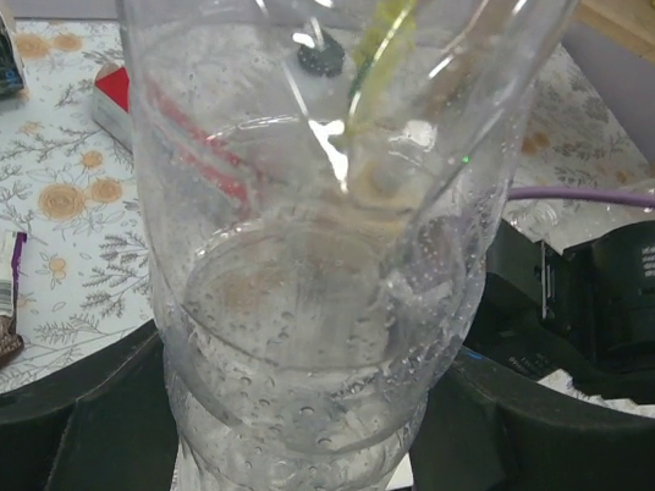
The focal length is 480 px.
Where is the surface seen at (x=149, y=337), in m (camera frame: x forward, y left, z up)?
(0.110, 0.042, -0.022)

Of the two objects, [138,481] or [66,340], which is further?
[66,340]

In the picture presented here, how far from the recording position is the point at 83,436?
2.79 inches

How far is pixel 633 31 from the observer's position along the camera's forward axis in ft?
1.637

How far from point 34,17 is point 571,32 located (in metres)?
0.873

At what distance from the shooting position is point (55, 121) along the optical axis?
46.6 centimetres

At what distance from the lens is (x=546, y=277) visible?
0.254 metres

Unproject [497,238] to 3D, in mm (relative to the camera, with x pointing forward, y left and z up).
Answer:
(243, -84, 3)

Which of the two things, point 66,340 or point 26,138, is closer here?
point 66,340

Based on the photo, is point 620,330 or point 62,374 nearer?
point 62,374

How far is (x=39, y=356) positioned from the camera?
361mm

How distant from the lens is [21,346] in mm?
350

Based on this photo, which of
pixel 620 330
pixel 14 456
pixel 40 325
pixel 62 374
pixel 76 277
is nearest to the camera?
pixel 14 456

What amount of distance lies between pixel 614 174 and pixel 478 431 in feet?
2.653

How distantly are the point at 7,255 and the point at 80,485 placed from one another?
1.231 ft

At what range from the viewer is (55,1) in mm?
535

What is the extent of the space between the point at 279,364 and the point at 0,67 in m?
0.477

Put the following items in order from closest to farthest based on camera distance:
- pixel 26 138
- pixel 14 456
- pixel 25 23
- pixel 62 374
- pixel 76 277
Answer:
1. pixel 14 456
2. pixel 62 374
3. pixel 76 277
4. pixel 26 138
5. pixel 25 23

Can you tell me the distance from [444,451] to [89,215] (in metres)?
0.422

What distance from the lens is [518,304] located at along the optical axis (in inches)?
9.57

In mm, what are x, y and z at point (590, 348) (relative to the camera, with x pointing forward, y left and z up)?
(249, -133, -52)

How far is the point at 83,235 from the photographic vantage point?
1.380ft
